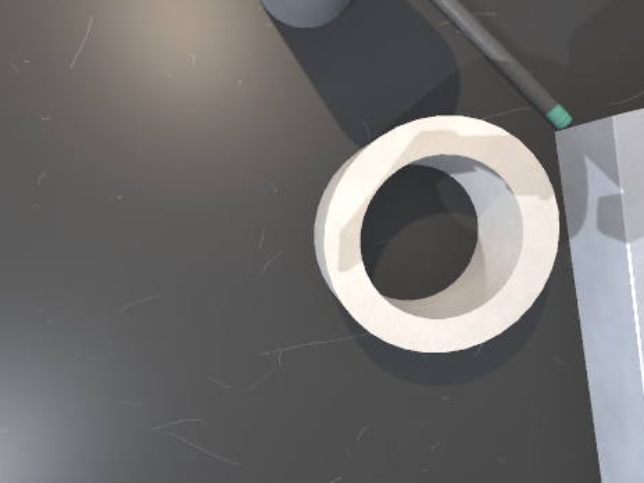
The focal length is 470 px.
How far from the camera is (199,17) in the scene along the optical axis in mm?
256

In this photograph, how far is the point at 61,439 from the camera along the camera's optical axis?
25.9 centimetres

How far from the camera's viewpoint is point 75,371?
258 mm

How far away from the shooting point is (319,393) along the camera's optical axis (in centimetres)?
27.5

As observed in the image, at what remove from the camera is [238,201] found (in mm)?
263

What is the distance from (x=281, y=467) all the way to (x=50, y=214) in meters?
0.199

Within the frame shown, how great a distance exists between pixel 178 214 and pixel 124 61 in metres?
0.083

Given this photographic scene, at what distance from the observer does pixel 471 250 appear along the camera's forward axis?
0.919ft

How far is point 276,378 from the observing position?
272mm

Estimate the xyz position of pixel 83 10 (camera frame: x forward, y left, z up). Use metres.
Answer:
(0.249, 0.124, 0.118)

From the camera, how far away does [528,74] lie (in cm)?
27.0

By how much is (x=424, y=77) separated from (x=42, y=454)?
30.8cm

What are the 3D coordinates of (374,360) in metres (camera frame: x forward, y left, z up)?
(0.278, -0.030, -0.071)

